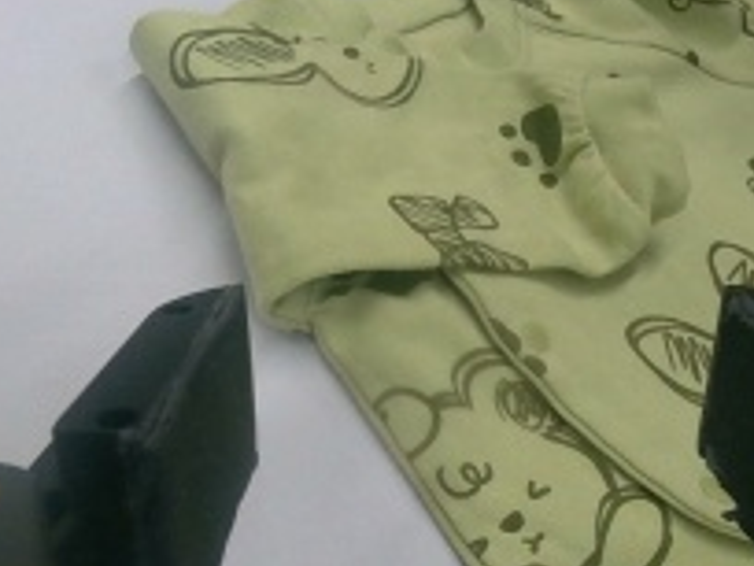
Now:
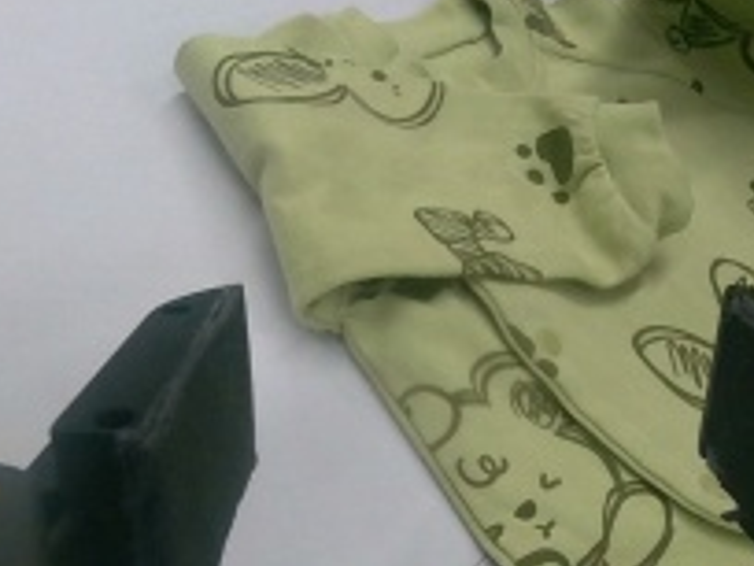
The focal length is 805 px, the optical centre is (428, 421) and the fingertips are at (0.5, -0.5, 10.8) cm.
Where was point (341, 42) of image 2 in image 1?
[311, 17]
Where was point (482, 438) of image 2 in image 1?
[464, 444]
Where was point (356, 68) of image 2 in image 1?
[327, 45]
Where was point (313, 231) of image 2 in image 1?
[279, 222]
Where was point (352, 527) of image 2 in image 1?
[325, 545]
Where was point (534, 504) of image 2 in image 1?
[521, 516]
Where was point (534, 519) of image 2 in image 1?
[521, 532]
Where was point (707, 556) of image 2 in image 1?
out of view
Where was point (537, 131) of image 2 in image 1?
[522, 109]
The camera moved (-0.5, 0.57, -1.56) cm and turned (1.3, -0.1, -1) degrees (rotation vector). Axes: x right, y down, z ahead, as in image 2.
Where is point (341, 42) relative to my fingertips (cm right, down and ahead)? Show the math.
In image 1: (311, 17)
Lens distortion: small
With the camera's turn undone = (311, 17) rotated by (-1.3, 0.1, 1) degrees = (321, 38)
Disparity in x = 321 - 341 = -20 px
Pixels from centre = 321 - 428 = -107 px
Depth = (focal length · move right - pixels from centre · move ahead) / disparity = (805 · (-0.5) - (-107) · (-1.56)) / (-20) = (-402.5 - 166.92) / (-20) = -569.42 / (-20) = 28.5 cm
Right of the camera = (x - centre x) · depth / focal length = (341 - 428) · 28.5 / 805 = -3.1 cm
Down from the camera = (y - centre y) · depth / focal length = (42 - 421) · 28.5 / 805 = -13.4 cm
Offset = (right, down, depth) - fingertips = (-3.1, -13.4, 28.5) - (0.5, -0.5, 10.8) = (-3.6, -12.9, 17.7) cm
If I closed now, would that point be between the fingertips? no
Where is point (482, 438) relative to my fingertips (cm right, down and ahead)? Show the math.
In image 1: (464, 444)
Lens distortion: small
With the camera's turn undone = (464, 444) rotated by (-1.3, 0.1, 1) degrees = (465, 463)
Disparity in y = 463 - 438 = 25 px
Pixels from centre = 463 - 421 = 42 px
Depth = (focal length · move down - pixels from centre · move ahead) / disparity = (805 · 0.57 - 42 · (-1.56)) / 25 = (458.85 - (-65.52)) / 25 = 524.37 / 25 = 21.0 cm
Right of the camera = (x - centre x) · depth / focal length = (482 - 428) · 21.0 / 805 = 1.4 cm
Down from the camera = (y - centre y) · depth / focal length = (438 - 421) · 21.0 / 805 = 0.4 cm
Offset = (right, down, depth) - fingertips = (1.4, 0.4, 21.0) - (0.5, -0.5, 10.8) = (0.9, 0.9, 10.2) cm
If I closed now, would that point be between the fingertips? no
